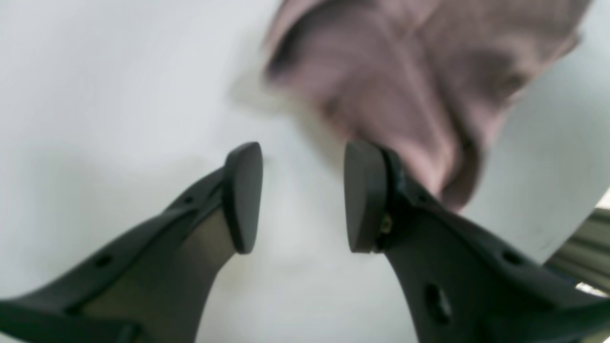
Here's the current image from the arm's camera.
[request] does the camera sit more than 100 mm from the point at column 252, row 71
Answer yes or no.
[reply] yes
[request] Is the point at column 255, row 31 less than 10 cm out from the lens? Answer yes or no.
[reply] no
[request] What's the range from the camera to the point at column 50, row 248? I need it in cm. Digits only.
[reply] 22.9
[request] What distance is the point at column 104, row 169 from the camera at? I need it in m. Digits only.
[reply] 0.221
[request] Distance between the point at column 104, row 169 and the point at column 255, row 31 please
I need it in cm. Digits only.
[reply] 17.3
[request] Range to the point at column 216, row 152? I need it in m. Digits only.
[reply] 0.210
